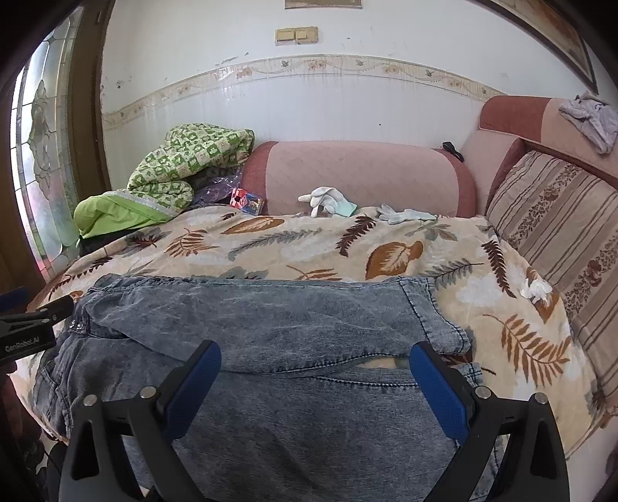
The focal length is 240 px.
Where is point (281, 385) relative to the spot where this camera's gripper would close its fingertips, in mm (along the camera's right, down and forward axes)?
(-33, 79, 92)

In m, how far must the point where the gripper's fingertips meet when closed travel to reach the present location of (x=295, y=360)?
0.118

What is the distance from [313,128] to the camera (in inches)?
32.38

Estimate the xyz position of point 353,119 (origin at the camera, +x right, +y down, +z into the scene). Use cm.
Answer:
(15.8, -60.7, 79.5)

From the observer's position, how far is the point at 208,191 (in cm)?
70.2

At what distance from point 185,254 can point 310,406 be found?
42.7 cm

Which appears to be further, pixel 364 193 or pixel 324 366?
pixel 364 193

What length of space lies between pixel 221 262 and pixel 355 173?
46.2 centimetres

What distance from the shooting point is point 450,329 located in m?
0.253

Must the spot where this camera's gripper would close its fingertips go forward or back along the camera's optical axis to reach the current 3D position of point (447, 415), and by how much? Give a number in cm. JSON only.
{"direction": "back", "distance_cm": 6.3}

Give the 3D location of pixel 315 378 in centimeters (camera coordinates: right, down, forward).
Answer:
(0.2, 11.0, 23.0)

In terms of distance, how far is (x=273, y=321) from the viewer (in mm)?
285

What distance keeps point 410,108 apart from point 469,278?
2.549 ft

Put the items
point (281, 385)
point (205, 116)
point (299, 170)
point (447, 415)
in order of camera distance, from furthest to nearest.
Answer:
1. point (205, 116)
2. point (299, 170)
3. point (281, 385)
4. point (447, 415)

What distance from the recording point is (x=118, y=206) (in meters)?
0.502

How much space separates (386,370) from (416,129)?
96.1cm

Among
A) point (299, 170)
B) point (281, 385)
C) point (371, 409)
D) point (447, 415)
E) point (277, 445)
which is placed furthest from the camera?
point (299, 170)

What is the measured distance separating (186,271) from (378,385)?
0.395 meters

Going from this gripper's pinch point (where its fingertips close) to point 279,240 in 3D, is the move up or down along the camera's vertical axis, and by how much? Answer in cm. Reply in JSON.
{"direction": "up", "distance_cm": 10.6}

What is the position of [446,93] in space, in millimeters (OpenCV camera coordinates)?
(566, -764, 673)

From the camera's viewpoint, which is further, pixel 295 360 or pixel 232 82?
pixel 232 82

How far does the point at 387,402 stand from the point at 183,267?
0.431 m

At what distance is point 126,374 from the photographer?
195 mm

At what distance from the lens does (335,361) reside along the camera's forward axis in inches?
9.29

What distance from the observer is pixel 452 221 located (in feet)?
2.036

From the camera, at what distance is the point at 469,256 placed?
1.469 feet

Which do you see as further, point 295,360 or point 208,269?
point 208,269
